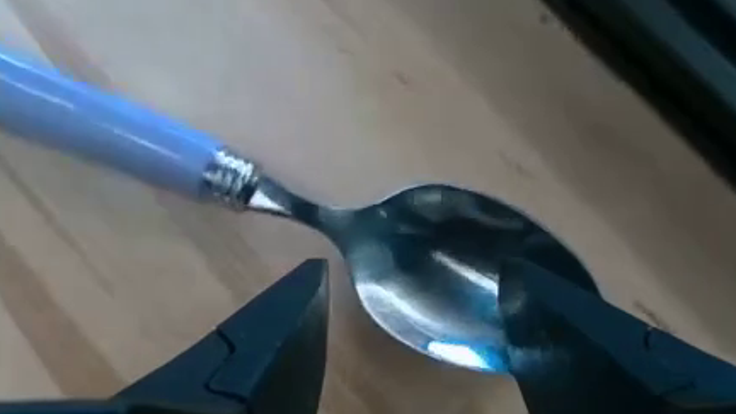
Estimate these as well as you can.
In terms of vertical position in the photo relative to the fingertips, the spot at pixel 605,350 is further down.
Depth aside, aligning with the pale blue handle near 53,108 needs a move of 0.079 m left and 0.030 m up.
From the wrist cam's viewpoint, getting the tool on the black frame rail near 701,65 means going up.
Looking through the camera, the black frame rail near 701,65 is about 0.101 m away.
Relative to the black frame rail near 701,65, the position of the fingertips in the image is lower.
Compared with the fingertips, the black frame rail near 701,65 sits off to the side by 0.050 m right.
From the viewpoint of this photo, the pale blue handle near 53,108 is 0.119 m away.
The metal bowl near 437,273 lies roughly 0.004 m from the fingertips.
